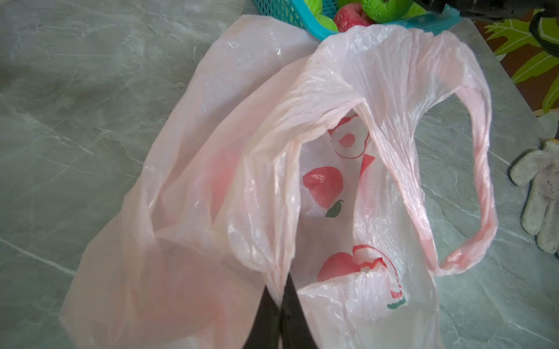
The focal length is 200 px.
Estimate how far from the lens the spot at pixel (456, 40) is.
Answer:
13.6 cm
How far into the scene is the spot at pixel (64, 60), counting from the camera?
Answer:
22.8 cm
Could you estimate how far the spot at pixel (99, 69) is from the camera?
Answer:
23.4 cm
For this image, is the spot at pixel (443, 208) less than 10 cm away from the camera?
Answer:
nope
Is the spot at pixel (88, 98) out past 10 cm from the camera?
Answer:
yep
